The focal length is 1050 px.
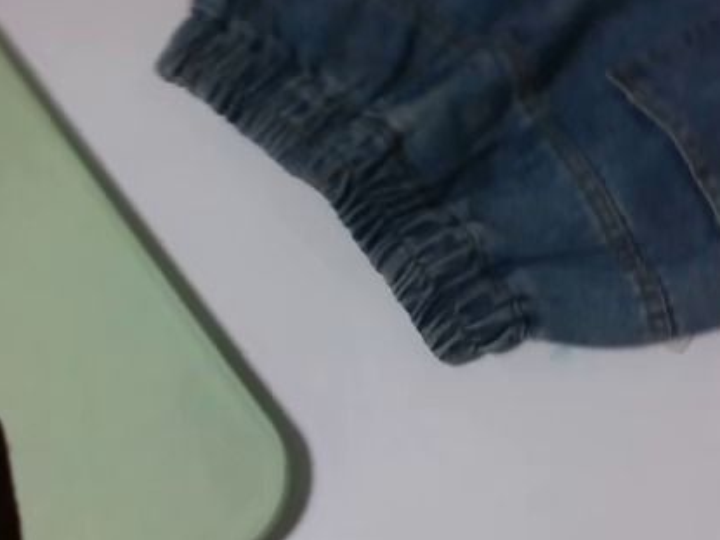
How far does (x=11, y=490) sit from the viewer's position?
130mm

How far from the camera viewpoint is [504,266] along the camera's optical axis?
16.38 inches

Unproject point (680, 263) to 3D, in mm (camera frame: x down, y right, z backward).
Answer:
(-3, 121, -395)

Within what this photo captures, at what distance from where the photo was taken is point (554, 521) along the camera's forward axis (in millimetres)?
378

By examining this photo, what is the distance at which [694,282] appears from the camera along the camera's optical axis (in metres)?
0.39

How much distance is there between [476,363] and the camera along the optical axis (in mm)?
418

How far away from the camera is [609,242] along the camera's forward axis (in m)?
0.40

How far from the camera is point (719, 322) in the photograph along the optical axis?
1.288ft

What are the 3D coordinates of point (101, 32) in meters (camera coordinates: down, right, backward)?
(-0.124, -0.134, -0.549)

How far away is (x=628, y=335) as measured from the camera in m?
0.40

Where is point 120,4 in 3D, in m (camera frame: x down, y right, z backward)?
(-0.140, -0.126, -0.554)

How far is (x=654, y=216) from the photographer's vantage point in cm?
40.1
